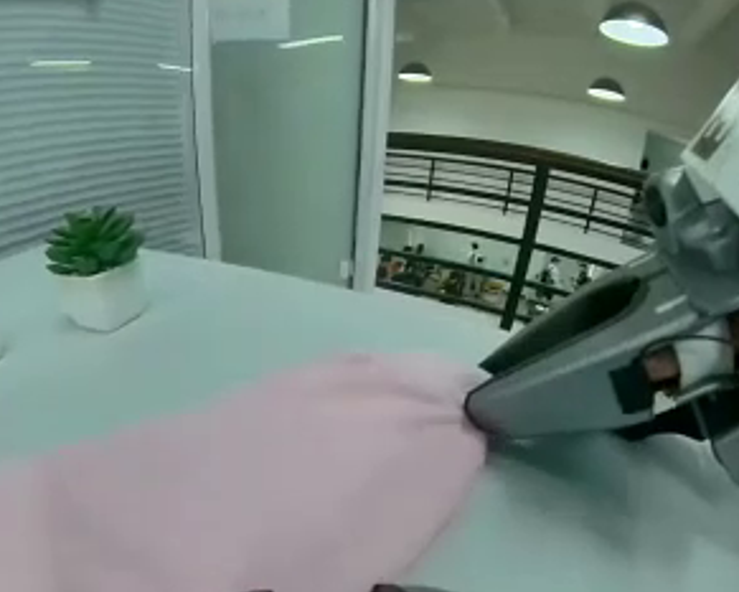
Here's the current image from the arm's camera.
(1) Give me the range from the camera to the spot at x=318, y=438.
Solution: 16.2 cm or so.
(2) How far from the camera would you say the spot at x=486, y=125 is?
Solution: Its depth is about 521.7 cm.
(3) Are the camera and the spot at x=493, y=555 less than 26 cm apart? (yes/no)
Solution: Yes
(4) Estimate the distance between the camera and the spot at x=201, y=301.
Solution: Approximately 30.5 cm.
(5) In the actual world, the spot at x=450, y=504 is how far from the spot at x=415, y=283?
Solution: It's about 230.8 cm.
